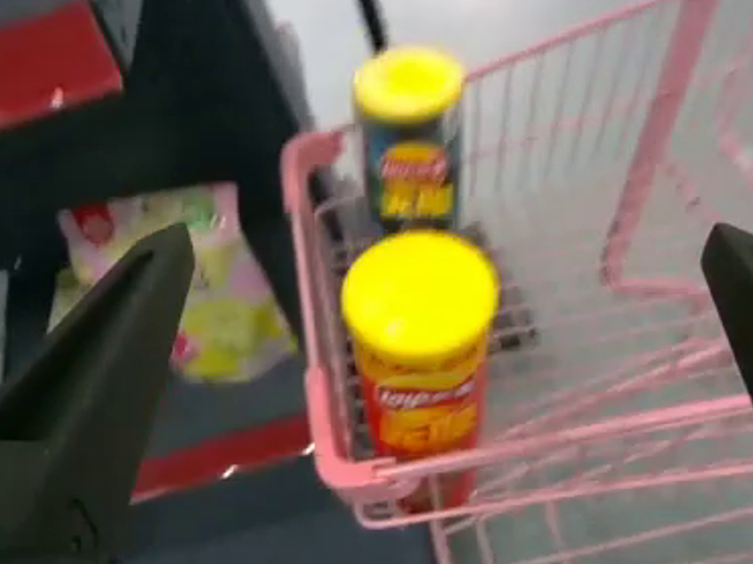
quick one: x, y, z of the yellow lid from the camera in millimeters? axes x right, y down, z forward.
(12, 7, 291)
